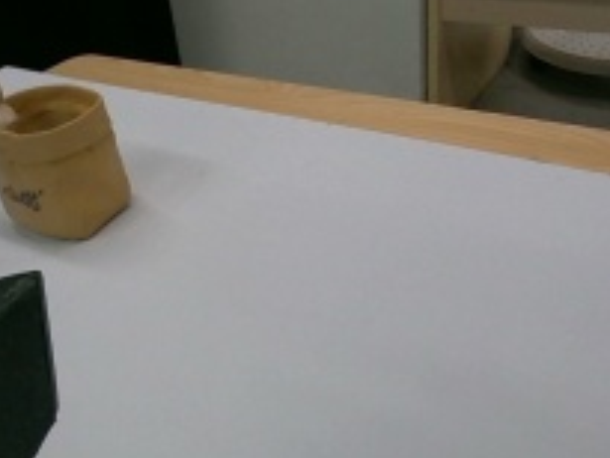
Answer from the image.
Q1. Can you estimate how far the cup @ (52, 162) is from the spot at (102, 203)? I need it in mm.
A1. ~43 millimeters

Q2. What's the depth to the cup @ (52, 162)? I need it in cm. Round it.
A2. ~37 centimeters

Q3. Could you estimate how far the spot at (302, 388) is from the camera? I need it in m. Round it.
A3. ~0.29 meters

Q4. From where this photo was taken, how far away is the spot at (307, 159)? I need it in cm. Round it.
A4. ~46 centimeters

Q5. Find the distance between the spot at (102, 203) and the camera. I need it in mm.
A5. ~403 millimeters

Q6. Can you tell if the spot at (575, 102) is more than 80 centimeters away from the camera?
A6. yes

